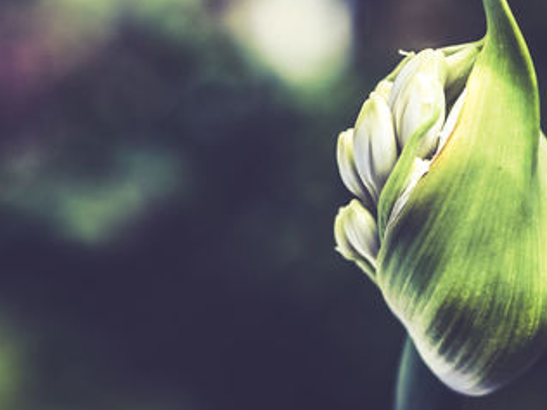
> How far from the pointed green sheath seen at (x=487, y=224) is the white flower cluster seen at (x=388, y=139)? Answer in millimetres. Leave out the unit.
17
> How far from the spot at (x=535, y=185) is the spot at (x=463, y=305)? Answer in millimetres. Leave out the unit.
18
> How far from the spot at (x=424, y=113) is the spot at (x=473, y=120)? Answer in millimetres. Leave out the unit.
6
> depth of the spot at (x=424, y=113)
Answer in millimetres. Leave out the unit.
135
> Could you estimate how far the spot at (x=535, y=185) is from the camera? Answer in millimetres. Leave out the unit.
135
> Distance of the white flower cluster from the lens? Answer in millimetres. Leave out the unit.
139
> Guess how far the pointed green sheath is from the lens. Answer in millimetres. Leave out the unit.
133
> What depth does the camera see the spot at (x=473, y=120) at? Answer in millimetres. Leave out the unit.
133
